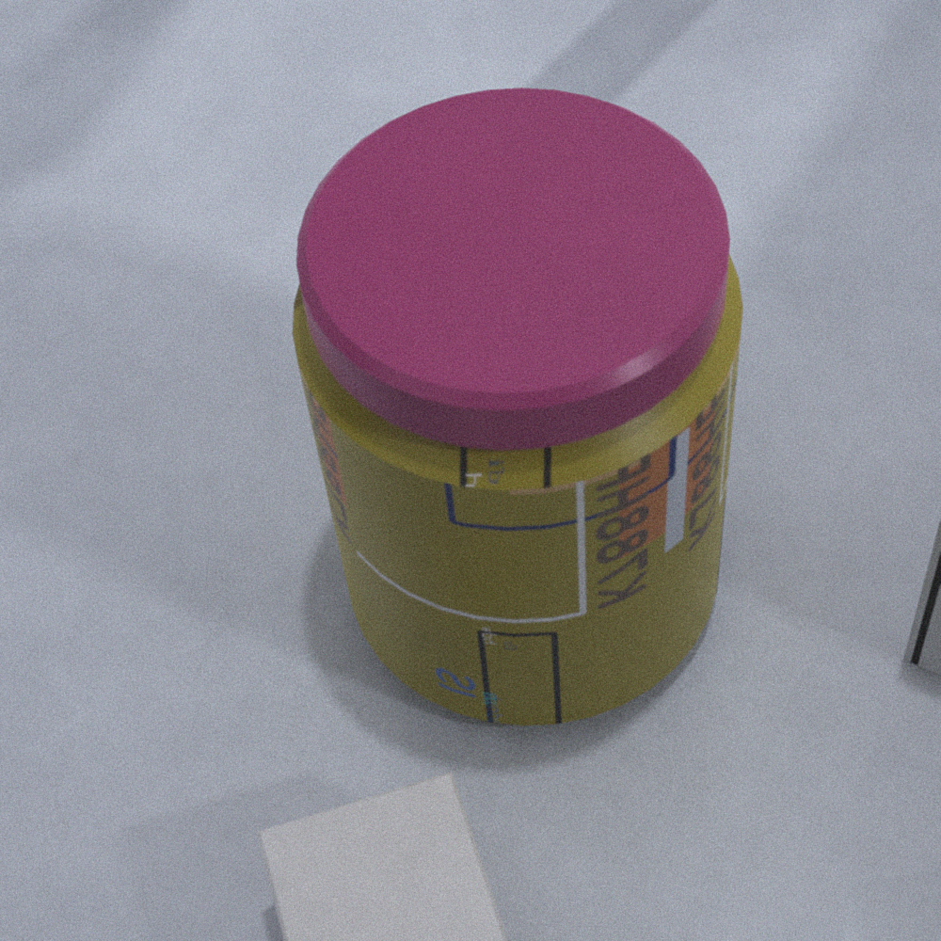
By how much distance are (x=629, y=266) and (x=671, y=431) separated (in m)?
0.029

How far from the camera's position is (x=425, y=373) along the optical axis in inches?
11.64

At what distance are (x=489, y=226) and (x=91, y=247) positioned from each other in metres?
0.188

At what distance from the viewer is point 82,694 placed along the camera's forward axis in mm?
393

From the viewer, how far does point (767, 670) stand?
1.265ft

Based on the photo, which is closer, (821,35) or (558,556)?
(558,556)

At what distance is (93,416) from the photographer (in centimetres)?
43.8

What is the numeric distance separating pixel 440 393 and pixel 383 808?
8.8 cm

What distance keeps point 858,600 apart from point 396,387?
14.4 centimetres

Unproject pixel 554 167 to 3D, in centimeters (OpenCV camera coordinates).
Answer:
(1.5, -5.4, 32.1)

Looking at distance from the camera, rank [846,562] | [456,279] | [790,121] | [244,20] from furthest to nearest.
1. [244,20]
2. [790,121]
3. [846,562]
4. [456,279]

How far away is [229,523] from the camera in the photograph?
41.7cm

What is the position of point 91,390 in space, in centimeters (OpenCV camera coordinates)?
(-9.3, -2.0, 44.2)

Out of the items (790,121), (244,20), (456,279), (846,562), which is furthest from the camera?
(244,20)

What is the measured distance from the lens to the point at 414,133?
32.8 cm

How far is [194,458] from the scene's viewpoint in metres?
0.428

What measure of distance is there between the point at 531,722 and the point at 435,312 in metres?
0.107

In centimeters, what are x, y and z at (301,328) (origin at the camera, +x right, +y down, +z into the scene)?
(-3.1, -2.6, 32.7)

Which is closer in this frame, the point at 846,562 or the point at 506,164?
the point at 506,164

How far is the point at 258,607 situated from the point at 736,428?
0.119 metres

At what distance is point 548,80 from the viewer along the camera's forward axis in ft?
1.628

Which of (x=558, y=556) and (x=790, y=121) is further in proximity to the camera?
(x=790, y=121)

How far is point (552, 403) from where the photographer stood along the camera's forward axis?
0.960 feet
